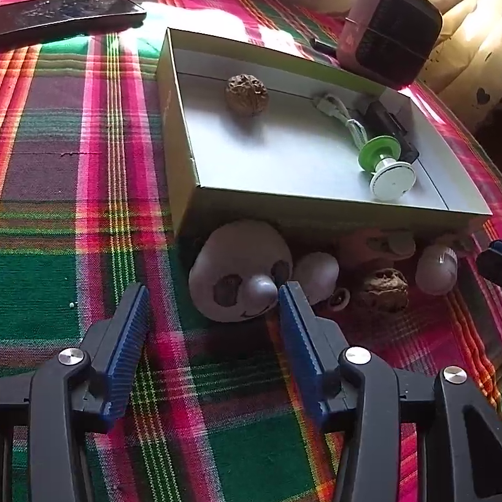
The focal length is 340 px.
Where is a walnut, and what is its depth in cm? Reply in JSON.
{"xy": [247, 97], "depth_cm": 20.6}
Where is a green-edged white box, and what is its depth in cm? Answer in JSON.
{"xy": [284, 166], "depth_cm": 20.1}
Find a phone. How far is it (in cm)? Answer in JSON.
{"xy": [30, 22], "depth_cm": 21.4}
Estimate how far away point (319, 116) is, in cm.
25.6
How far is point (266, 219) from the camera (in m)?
0.139
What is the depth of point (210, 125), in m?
0.204
